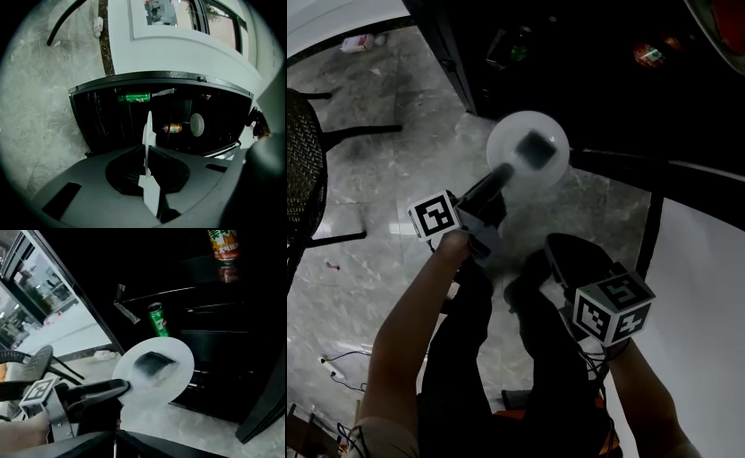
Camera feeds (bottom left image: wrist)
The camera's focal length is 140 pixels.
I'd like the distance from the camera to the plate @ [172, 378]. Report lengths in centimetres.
20.7 centimetres
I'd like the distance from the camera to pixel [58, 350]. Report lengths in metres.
1.142 metres
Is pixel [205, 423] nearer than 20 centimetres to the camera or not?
no
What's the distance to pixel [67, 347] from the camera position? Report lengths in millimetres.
1083 millimetres
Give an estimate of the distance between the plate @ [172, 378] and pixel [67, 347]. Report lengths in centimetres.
111.5 centimetres
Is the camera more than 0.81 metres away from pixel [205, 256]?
no
